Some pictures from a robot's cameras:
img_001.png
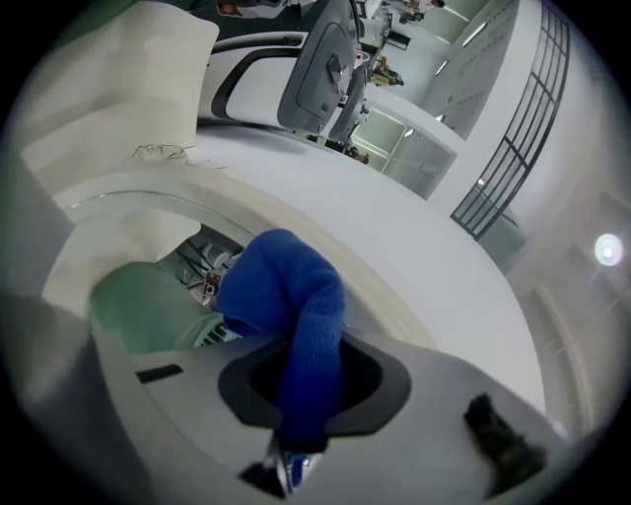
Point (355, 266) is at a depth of 136 mm.
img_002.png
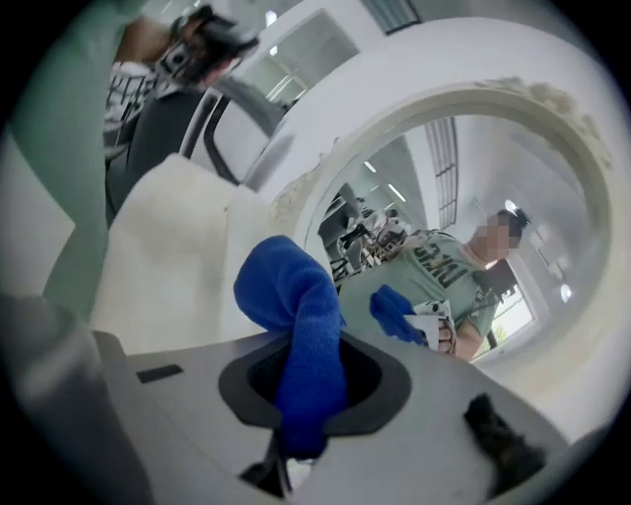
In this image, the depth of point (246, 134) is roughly 534 mm.
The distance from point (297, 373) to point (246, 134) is 824 mm.
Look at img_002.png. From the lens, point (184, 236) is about 307 mm away.
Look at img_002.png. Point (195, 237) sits 330 mm from the camera.
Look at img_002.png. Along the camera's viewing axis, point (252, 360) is 60 mm out.
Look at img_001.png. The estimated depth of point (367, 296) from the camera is 117 mm.
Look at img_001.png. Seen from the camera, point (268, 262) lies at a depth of 110 mm.
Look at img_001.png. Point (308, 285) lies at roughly 101 mm from the camera.
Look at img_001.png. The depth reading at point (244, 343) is 74 mm.
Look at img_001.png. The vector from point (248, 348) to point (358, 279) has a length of 97 mm.
